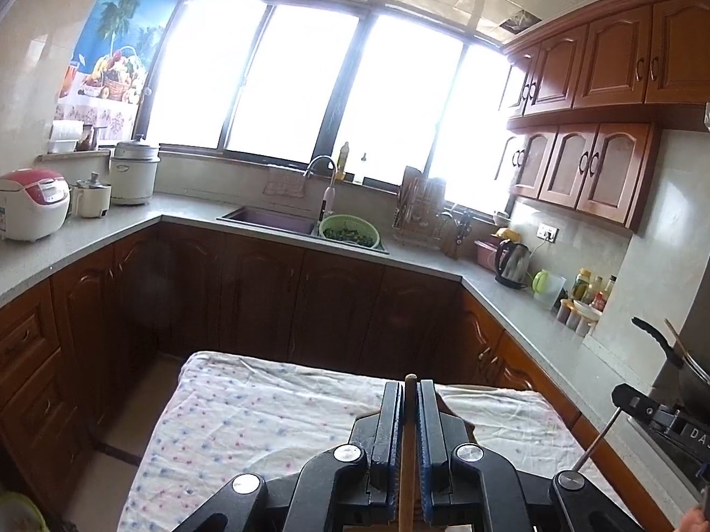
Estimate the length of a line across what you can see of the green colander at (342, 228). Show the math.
Actual size: about 30.7 cm
Edge pixels: (320, 223), (379, 236)
Size in the image = sqrt((379 - 320)^2 + (236 - 223)^2) = 60 px
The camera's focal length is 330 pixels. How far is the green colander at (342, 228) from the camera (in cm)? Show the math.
Distance = focal length * actual size / size in the image = 330 * 30.7 / 60 = 168.8 cm
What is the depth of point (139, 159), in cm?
103.1
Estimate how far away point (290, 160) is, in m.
1.807
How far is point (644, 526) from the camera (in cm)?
40.8
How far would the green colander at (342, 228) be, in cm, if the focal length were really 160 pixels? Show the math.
Distance = focal length * actual size / size in the image = 160 * 30.7 / 60 = 81.9 cm
